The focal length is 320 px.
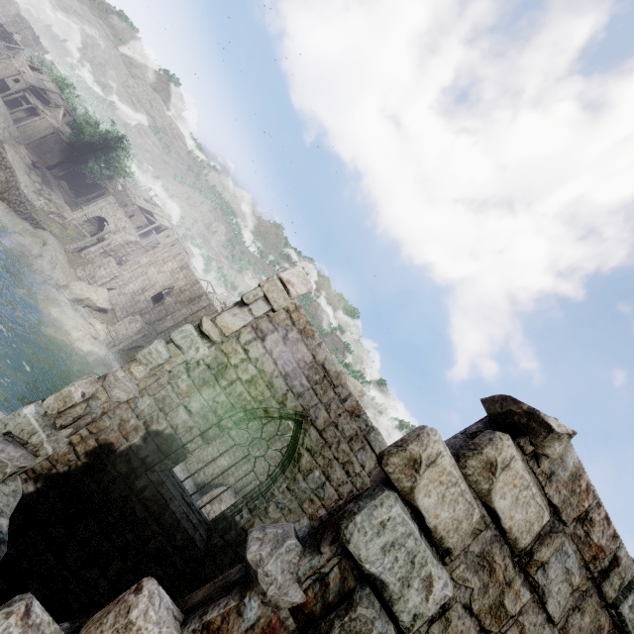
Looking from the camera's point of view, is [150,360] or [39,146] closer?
[150,360]

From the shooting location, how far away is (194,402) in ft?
22.1

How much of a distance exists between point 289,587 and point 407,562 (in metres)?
0.65

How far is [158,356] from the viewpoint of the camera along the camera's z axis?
459cm

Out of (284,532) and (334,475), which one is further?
(334,475)

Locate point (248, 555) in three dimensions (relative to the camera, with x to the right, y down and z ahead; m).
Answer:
(-0.35, 1.21, 1.61)

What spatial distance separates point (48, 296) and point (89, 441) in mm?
28619

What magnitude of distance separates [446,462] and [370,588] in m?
0.80

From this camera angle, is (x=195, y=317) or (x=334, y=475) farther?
(x=195, y=317)

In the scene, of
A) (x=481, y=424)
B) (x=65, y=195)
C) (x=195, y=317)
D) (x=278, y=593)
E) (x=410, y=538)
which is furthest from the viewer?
(x=65, y=195)

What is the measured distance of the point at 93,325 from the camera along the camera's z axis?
30.6 meters

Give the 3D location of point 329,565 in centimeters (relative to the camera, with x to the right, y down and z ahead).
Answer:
(7, 133, 170)

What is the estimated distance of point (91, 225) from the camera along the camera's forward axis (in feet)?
137

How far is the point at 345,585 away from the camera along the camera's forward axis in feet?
5.63

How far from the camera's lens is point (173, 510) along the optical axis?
6.53m

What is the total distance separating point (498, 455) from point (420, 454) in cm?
54

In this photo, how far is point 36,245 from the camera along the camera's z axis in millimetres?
31250

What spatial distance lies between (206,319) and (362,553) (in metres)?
4.24

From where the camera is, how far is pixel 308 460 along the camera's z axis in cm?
733

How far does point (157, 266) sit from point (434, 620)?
42539 millimetres

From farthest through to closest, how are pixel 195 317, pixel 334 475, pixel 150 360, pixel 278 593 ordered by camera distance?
1. pixel 195 317
2. pixel 334 475
3. pixel 150 360
4. pixel 278 593

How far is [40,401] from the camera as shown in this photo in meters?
3.44

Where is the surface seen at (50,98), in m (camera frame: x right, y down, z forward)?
(-51.24, -41.93, 60.84)
